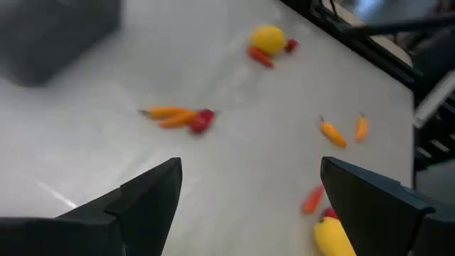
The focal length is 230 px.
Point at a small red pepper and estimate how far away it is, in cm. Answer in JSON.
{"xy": [202, 121], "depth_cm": 30.6}
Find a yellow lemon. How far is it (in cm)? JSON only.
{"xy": [267, 38], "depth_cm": 41.5}
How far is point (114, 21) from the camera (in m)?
0.336
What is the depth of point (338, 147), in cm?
39.3
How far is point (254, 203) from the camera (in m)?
0.298
